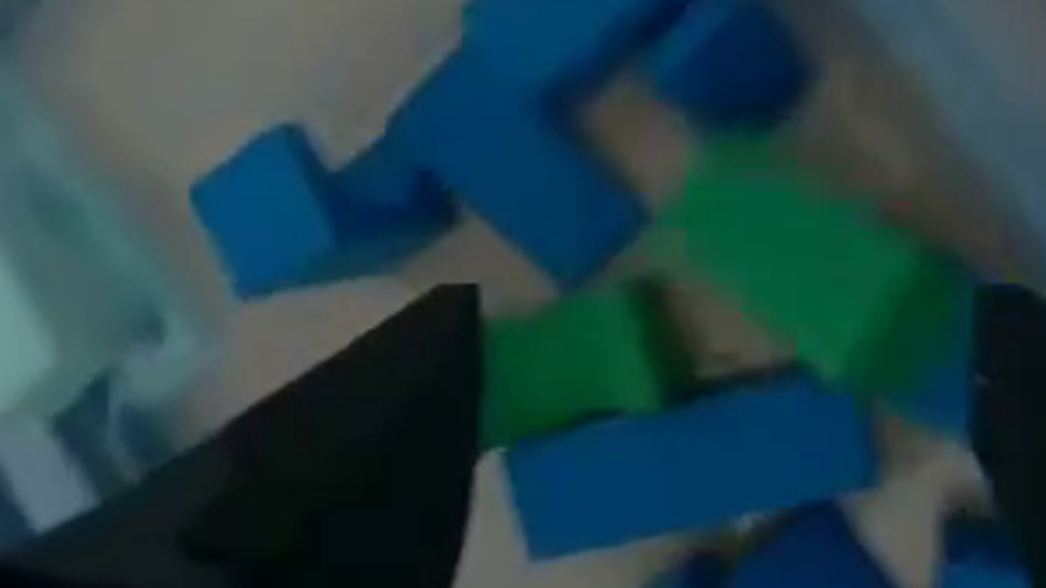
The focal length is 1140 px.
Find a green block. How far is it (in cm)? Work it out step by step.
Position in the image: (834, 281)
Opposite edges: (680, 194), (941, 349)
Apparent size = √((941 - 680)² + (349 - 194)²) = 304 px
Physical size ≈ 6.7 cm
Depth = focal length × physical size / apparent size = 1140 × 6.7 / 304 = 25.1 cm
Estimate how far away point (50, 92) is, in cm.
34.4
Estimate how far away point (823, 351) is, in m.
0.237
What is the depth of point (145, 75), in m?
0.336
